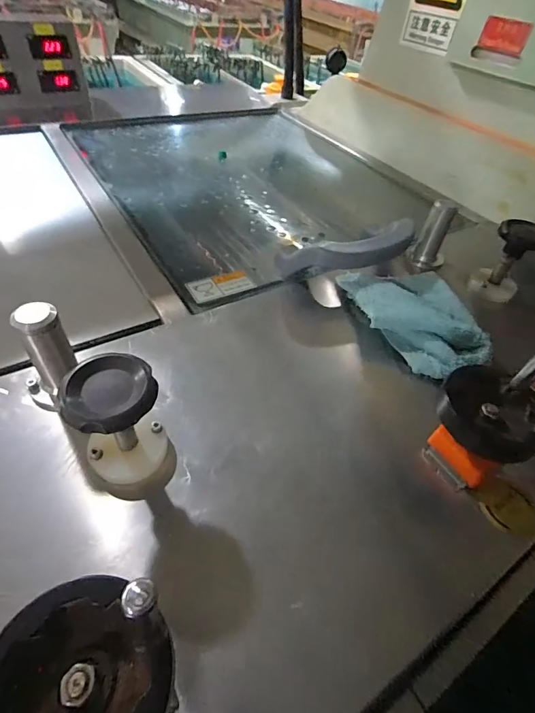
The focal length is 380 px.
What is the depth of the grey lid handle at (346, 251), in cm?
60.8
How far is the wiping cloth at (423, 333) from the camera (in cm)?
54.4
